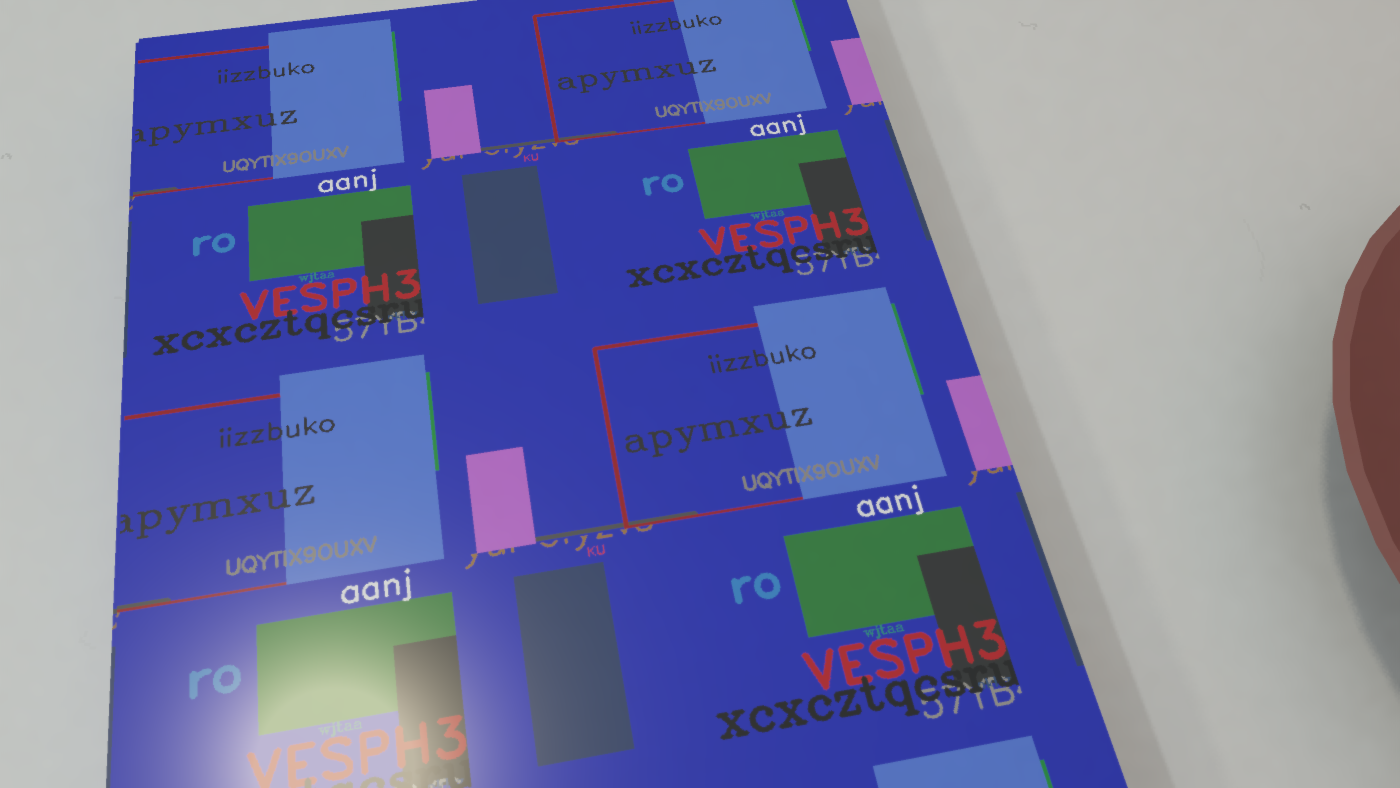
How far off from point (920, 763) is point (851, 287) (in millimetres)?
89

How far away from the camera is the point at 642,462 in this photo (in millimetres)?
222

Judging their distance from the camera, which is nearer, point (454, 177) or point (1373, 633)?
point (1373, 633)

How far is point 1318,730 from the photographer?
0.717 feet

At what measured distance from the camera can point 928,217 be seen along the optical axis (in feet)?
0.896

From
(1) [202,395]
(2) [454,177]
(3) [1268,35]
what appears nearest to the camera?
(1) [202,395]

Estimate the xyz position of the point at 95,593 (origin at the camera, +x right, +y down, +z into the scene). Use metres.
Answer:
(-0.106, 0.035, 0.225)

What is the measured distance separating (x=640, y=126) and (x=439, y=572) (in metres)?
0.103

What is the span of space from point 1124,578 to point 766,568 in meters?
0.068

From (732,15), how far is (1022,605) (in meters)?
0.143

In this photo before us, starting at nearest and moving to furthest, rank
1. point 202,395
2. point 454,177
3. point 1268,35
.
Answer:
1. point 202,395
2. point 454,177
3. point 1268,35

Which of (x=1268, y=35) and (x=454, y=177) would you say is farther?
(x=1268, y=35)

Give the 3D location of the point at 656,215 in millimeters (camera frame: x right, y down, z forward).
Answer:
(-8, -35, 250)

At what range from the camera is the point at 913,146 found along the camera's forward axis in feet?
0.930

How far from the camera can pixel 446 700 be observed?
0.200 m

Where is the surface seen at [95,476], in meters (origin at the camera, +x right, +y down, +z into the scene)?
(-0.111, 0.015, 0.237)

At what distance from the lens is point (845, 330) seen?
0.780ft

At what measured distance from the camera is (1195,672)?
223 millimetres

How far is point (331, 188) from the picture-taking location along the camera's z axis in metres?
0.252

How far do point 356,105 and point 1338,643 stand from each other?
0.213m

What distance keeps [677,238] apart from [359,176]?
64 mm

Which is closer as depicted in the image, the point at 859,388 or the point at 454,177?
the point at 859,388

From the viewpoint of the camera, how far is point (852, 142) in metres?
0.261
